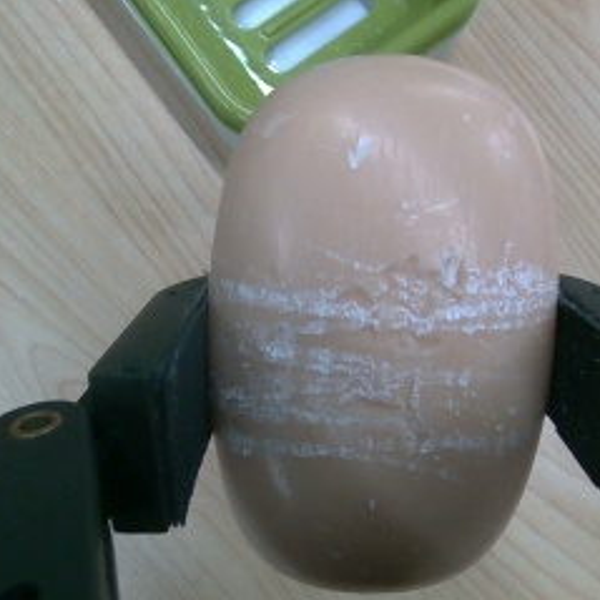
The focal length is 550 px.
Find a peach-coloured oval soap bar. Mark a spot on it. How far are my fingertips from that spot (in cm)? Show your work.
Where the fingertips would meet: pixel (391, 330), depth ≈ 11.2 cm
Peach-coloured oval soap bar: pixel (382, 287), depth ≈ 7.1 cm
Ahead = object depth - fingertip depth = 7.1 - 11.2 = -4.1 cm
Right of the fingertips ≈ -0.4 cm
Down from the fingertips ≈ -0.8 cm
Distance = sqrt(ahead^2 + right^2 + down^2) = sqrt((-4.1)^2 + (-0.4)^2 + (-0.8)^2) = 4.2 cm
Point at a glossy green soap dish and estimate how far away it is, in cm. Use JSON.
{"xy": [217, 48], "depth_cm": 15.1}
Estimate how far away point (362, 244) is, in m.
0.070
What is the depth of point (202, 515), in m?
0.180
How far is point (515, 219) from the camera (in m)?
0.074
